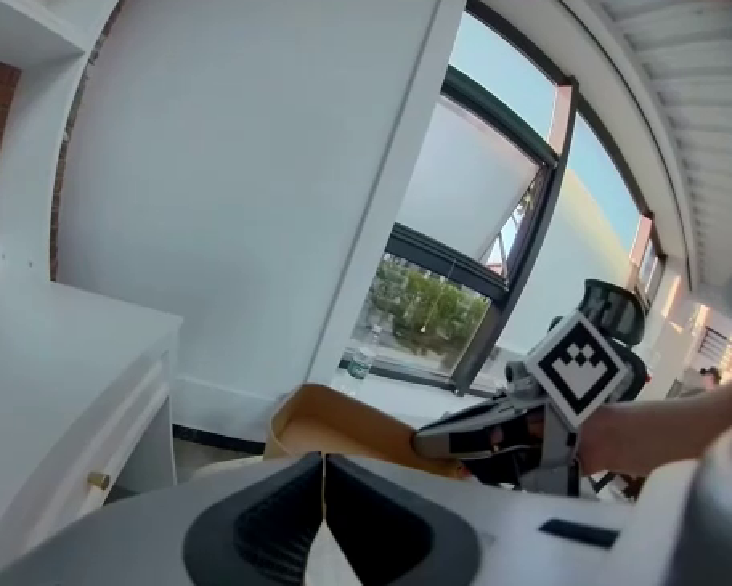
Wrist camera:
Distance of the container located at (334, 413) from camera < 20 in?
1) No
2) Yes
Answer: 2) Yes
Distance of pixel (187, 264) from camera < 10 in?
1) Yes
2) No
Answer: 2) No
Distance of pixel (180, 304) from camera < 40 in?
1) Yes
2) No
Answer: 1) Yes
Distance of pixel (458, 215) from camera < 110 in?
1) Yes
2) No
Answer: 1) Yes
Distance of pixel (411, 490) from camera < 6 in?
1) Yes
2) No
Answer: 1) Yes
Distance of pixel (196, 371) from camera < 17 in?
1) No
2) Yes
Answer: 1) No
